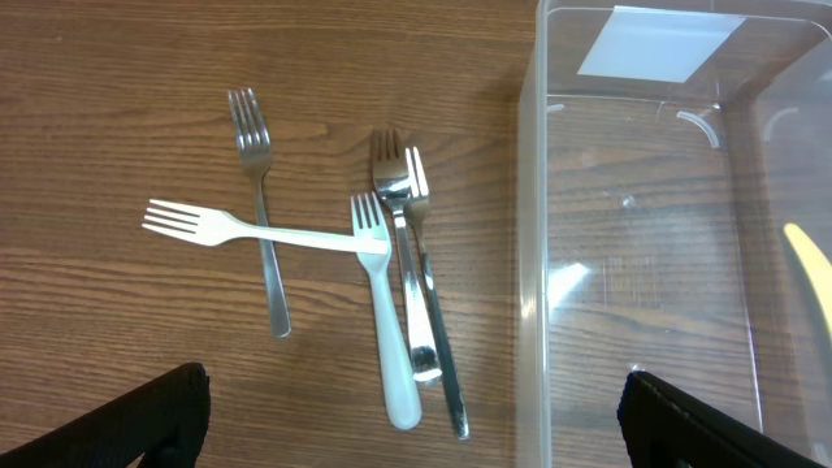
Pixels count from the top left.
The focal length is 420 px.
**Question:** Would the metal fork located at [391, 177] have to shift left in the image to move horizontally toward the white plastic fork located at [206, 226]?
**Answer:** yes

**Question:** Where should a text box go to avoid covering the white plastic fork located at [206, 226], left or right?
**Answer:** right

